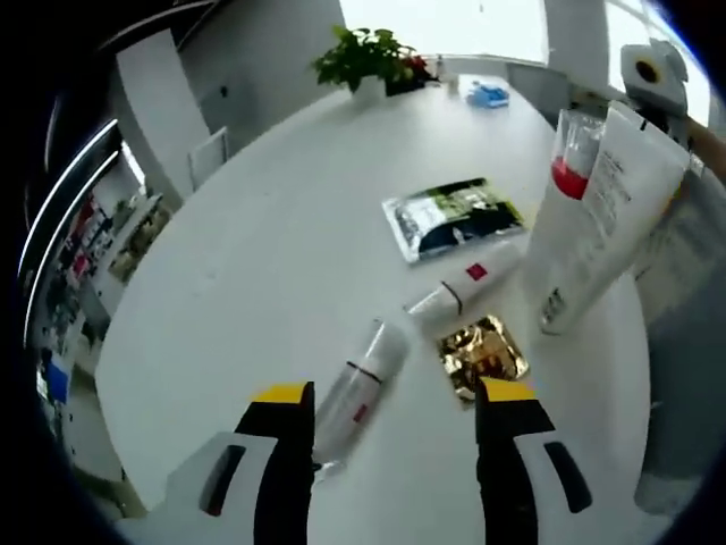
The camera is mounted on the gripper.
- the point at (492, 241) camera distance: 24.6 cm
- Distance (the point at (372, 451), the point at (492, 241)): 23.7 cm
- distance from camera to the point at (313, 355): 20.8 cm
